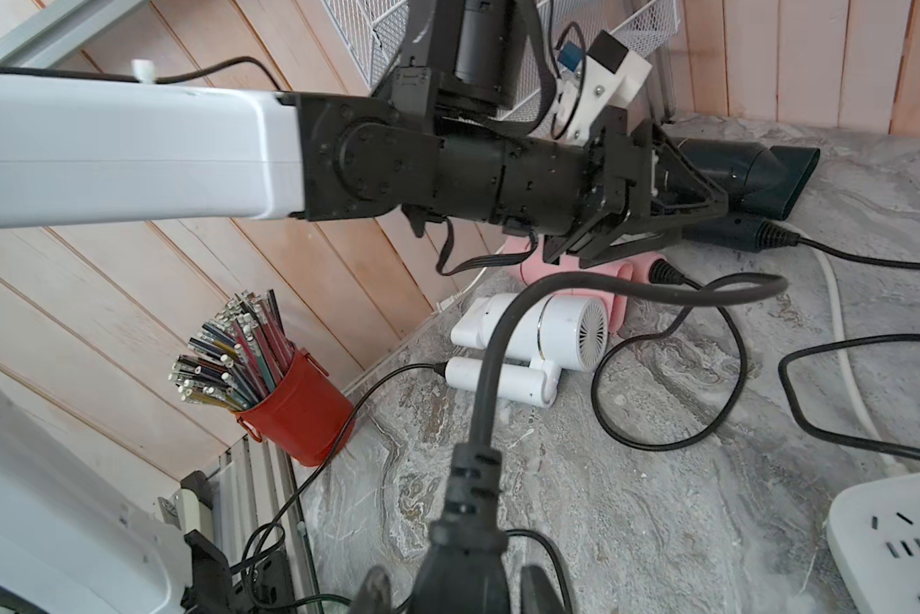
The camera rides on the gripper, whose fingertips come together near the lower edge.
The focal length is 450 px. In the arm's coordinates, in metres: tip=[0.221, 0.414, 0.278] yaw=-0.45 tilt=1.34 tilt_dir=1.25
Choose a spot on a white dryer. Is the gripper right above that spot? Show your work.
White dryer: pixel (566, 333)
Where the gripper would land: (462, 593)
Offset right in the image ≈ 0.005 m
Offset up in the image ≈ 0.269 m
Image right, in the arm's axes = (cos(yaw), sin(yaw)) = (cos(-0.45), sin(-0.45)) = (0.900, -0.435)
Image up, in the arm's axes = (-sin(yaw), cos(yaw)) = (0.435, 0.900)
Move = offset right × image right + offset up × image up = 0.005 × (0.900, -0.435) + 0.269 × (0.435, 0.900) = (0.122, 0.240) m
New position = tip + move = (0.221, 0.414) + (0.122, 0.240) = (0.343, 0.654) m
Length of the move = √(0.122² + 0.240²) = 0.269 m
Lined up (within 0.02 m)? 0.269 ≥ 0.02, so no
